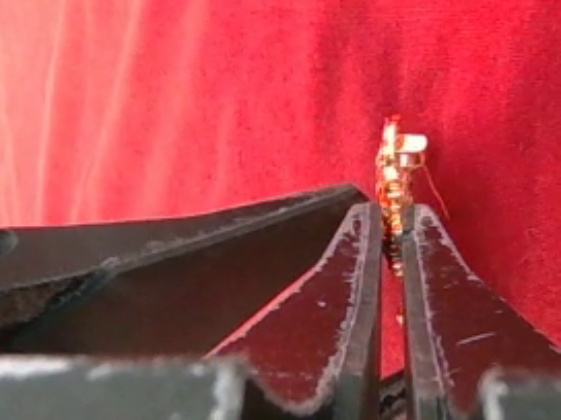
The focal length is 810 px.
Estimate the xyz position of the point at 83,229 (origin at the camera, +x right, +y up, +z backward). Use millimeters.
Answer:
(-39, -3, -169)

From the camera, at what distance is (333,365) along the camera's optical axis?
7.9 centimetres

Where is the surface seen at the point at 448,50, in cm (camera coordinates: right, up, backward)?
(3.5, 3.3, -16.4)

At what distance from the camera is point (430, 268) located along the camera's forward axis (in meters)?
0.108

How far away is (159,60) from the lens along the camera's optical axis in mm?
286

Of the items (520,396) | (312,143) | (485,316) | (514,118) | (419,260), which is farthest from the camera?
(312,143)

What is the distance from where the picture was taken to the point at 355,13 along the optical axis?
0.617 feet

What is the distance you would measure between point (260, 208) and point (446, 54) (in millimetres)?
52

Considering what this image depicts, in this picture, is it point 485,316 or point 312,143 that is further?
point 312,143

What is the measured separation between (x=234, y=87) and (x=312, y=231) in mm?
78

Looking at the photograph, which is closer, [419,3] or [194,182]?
[419,3]

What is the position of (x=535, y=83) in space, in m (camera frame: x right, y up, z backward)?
(0.048, 0.024, -0.145)

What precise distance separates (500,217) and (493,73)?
29mm

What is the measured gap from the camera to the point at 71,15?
1.163ft

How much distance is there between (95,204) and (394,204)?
249 mm

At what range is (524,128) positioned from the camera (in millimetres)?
149

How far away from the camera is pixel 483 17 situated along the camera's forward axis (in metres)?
0.153

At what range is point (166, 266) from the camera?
166 mm

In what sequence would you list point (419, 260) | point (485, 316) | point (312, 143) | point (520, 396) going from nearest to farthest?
point (520, 396) < point (485, 316) < point (419, 260) < point (312, 143)

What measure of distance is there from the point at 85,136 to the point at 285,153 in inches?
6.44

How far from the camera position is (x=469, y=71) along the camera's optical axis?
16.0 cm

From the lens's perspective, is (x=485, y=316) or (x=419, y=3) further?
(x=419, y=3)

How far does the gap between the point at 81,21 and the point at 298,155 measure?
163mm
